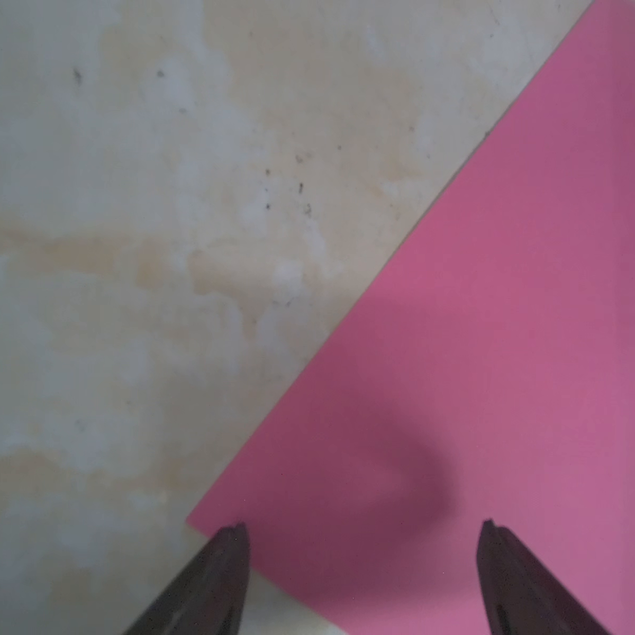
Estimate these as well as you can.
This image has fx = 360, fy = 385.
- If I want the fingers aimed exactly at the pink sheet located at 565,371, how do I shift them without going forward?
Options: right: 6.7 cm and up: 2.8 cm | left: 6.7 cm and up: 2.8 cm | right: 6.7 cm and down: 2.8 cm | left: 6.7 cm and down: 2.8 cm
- right: 6.7 cm and up: 2.8 cm
